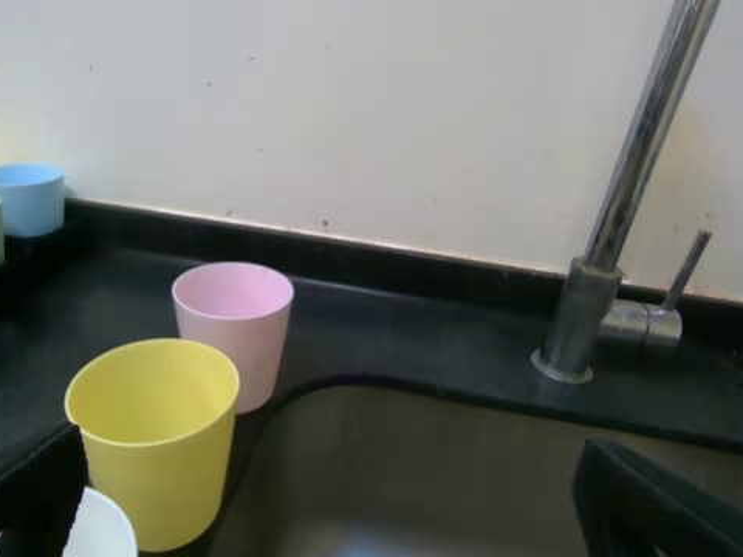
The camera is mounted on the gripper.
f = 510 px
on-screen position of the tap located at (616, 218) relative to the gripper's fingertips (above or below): above
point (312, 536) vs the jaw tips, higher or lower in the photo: lower
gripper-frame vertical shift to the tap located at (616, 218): 2 in down
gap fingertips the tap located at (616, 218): 13 in
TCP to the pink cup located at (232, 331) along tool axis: 7 in
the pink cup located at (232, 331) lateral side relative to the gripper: left
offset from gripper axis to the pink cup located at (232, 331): 2 in to the left, 4 in down
